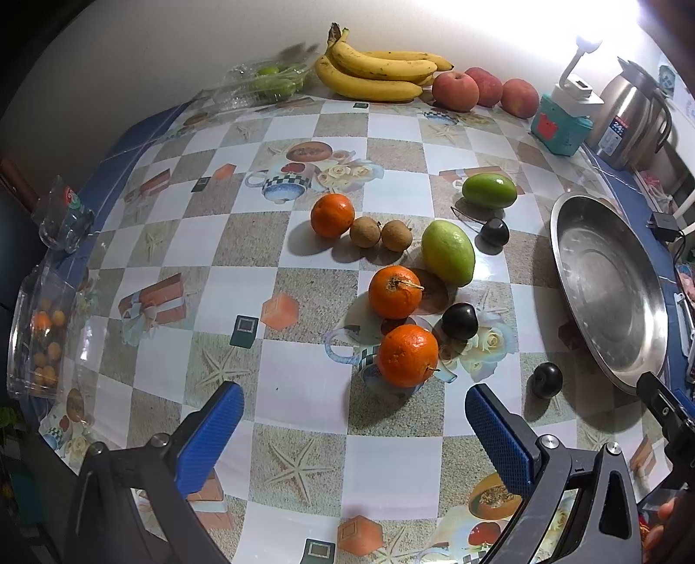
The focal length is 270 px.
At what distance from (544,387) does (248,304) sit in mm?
238

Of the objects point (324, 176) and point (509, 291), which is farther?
point (324, 176)

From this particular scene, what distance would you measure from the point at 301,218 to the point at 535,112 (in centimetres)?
46.0

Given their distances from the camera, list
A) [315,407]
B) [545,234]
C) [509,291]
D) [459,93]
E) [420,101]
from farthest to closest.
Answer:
[420,101] > [459,93] > [545,234] > [509,291] > [315,407]

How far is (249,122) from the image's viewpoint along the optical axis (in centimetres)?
30.0

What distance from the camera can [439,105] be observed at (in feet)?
1.022

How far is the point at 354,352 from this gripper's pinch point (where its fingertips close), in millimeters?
55

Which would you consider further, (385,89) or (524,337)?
(385,89)

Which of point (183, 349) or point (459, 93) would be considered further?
point (459, 93)

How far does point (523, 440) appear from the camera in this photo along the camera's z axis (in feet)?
0.211

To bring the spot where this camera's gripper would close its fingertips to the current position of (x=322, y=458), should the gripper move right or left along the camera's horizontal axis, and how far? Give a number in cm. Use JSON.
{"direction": "left", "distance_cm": 2.0}

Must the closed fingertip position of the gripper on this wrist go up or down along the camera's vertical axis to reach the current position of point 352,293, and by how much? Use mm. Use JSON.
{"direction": "up", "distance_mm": 44}

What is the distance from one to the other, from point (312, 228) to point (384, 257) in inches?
2.71

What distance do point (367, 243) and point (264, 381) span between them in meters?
0.129

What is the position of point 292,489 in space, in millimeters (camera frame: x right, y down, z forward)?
(-41, 127, 149)

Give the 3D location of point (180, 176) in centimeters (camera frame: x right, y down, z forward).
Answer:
(-22.5, -17.0, 26.8)

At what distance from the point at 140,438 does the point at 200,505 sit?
0.265ft

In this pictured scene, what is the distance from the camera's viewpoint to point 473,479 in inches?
5.76

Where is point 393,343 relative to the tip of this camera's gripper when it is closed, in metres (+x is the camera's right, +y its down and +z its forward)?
(0.024, -0.013, 0.021)

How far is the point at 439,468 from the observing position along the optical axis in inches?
6.02

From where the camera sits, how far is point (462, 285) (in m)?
0.184

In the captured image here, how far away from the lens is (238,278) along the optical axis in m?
0.210

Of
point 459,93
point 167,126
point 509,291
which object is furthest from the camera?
point 167,126

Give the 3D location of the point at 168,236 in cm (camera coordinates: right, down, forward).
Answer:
(-19.8, -7.5, 23.2)

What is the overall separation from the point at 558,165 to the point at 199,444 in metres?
0.485

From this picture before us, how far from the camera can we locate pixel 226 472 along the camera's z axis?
15.3cm

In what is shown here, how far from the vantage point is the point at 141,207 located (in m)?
0.255
